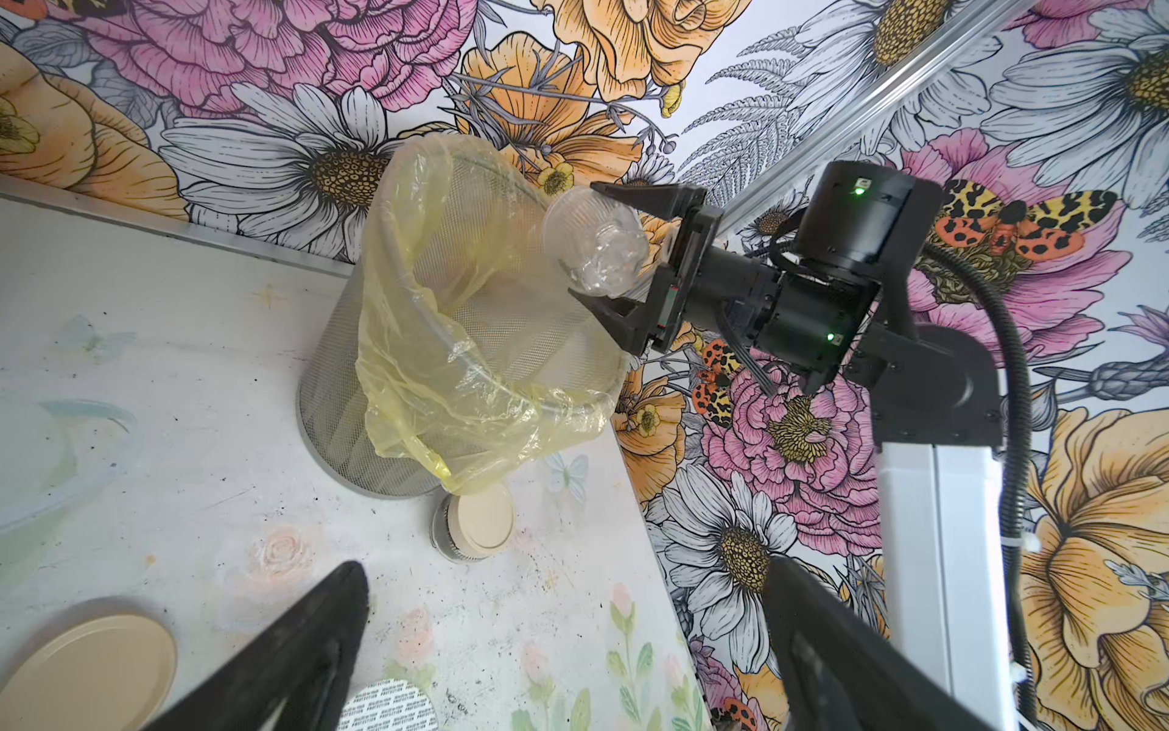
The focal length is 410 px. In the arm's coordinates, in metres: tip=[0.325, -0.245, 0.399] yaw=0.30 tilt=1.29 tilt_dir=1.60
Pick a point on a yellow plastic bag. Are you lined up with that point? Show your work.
Yellow plastic bag: at (443, 354)
Going straight down, the gripper lands at: (233, 687)
Offset right in the image ≈ -0.001 m
Offset up in the image ≈ 0.141 m
Image right, in the arm's axes = (cos(yaw), sin(yaw)) = (cos(0.30), sin(0.30)) = (0.955, 0.296)
Image up, in the arm's axes = (-sin(yaw), cos(yaw)) = (-0.296, 0.955)
Move = offset right × image right + offset up × image up = -0.001 × (0.955, 0.296) + 0.141 × (-0.296, 0.955) = (-0.043, 0.134) m
Target = tip + move = (0.325, -0.245) + (-0.043, 0.134) = (0.282, -0.111) m
Length of the move = √((-0.043)² + 0.134²) = 0.141 m
Lined up (within 0.02 m)? 0.141 ≥ 0.02, so no
